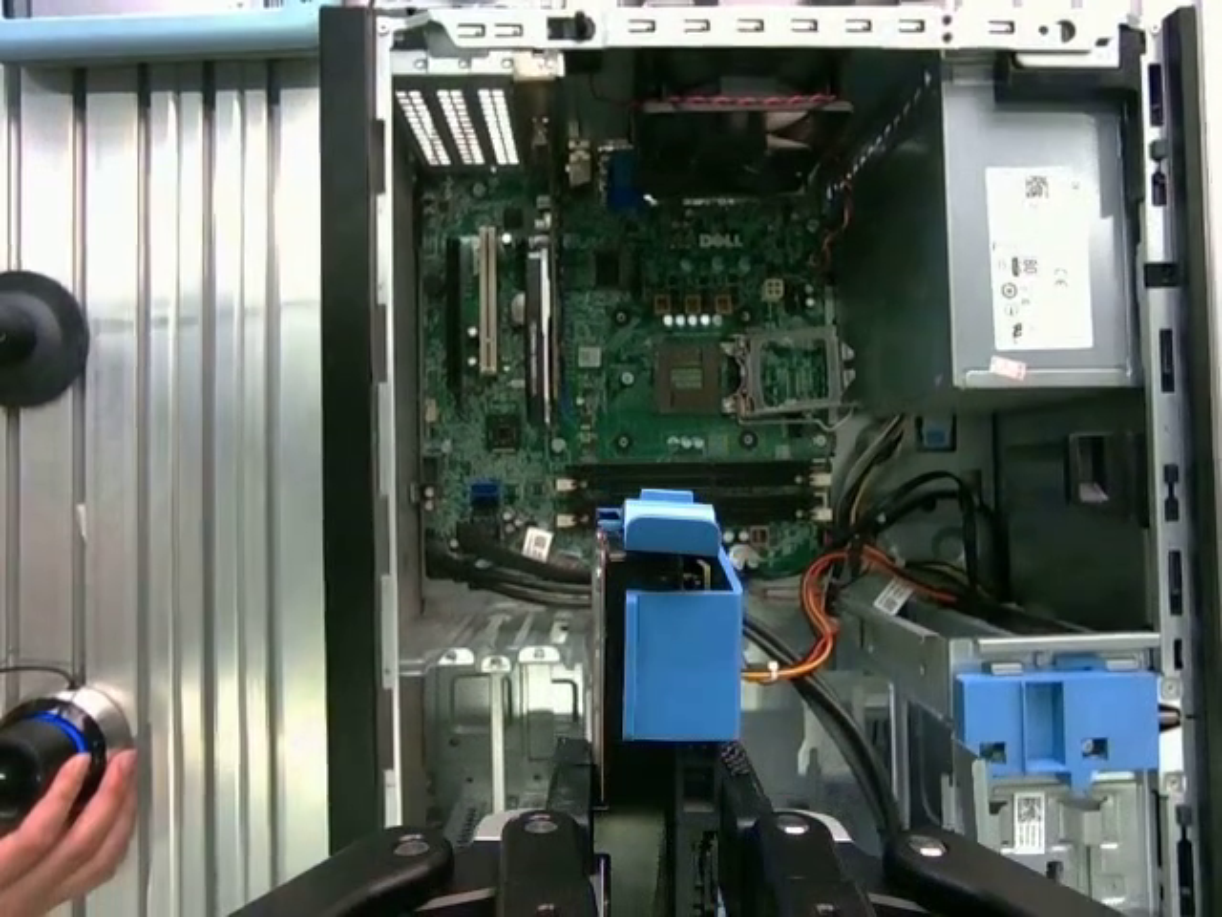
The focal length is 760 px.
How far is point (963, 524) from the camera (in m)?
0.464
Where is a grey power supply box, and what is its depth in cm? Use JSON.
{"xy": [986, 249], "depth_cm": 31.9}
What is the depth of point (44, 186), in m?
0.463
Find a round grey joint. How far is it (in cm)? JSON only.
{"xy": [930, 849], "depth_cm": 10.6}
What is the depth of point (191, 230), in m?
0.466
